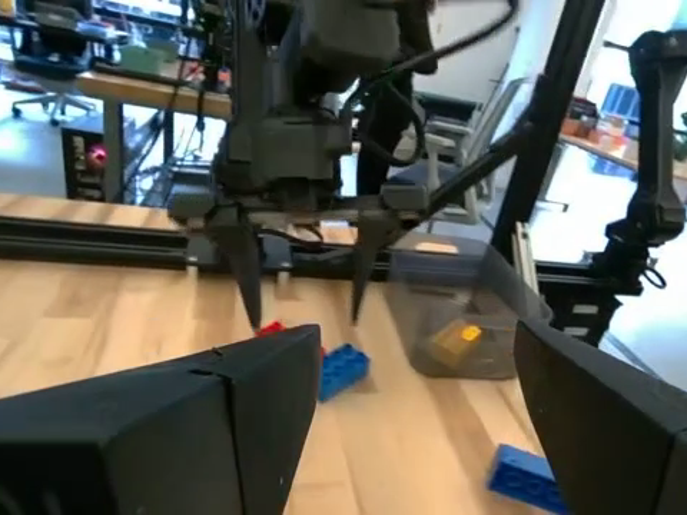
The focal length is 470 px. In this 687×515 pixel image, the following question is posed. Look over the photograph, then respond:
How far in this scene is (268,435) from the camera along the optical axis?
7.4cm

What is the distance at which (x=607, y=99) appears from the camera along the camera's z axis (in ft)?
13.85

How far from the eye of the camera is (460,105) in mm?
4247

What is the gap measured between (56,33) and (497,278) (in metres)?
3.82

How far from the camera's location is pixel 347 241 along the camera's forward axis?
26.76 inches

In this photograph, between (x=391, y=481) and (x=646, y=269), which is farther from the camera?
(x=646, y=269)

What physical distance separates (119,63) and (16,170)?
1.47m

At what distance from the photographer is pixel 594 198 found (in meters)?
4.31

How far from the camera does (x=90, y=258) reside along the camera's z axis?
0.55m

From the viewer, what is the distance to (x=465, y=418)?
0.42 m

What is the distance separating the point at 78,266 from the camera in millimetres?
541

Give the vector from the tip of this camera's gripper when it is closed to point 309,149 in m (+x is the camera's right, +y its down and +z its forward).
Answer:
(-0.038, -0.087, 0.181)

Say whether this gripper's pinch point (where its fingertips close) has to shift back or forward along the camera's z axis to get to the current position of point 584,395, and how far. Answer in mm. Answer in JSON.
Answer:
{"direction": "back", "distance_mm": 35}

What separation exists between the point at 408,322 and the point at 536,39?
4.30 metres

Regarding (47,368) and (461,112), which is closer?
(47,368)

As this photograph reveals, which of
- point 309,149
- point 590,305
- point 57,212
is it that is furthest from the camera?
point 590,305

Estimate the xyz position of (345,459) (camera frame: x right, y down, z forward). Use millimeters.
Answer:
(2, 156, 356)

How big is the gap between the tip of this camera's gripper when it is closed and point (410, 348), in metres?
0.38

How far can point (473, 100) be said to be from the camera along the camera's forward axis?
169.61 inches

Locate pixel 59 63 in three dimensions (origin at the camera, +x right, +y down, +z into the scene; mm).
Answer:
(-2038, -1395, 3461)

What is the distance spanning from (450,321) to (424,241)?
0.613 ft

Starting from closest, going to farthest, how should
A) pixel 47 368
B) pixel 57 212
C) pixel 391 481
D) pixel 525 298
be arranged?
pixel 391 481
pixel 47 368
pixel 525 298
pixel 57 212

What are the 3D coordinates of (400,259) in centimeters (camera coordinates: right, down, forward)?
(7.3, 0.3, 59.0)

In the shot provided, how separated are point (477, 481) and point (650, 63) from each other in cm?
68.1

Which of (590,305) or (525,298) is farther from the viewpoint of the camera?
(590,305)

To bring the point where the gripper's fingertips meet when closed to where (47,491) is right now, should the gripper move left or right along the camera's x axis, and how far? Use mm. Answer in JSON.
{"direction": "left", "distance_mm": 41}

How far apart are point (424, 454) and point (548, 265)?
0.47m
